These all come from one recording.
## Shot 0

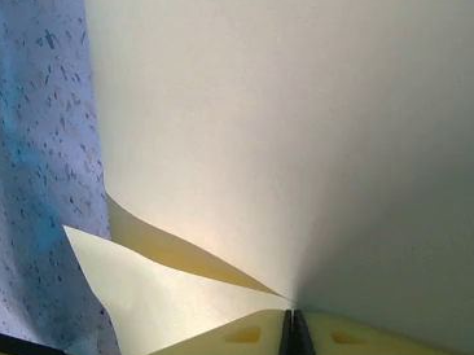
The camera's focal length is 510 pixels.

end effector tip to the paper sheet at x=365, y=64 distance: 0.052 m.
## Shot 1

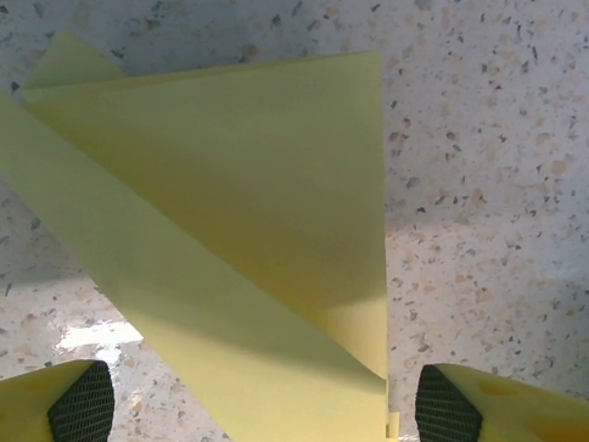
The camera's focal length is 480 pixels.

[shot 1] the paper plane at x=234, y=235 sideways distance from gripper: Left: 0.008 m.
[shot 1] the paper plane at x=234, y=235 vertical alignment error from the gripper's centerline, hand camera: Up: 0.016 m.
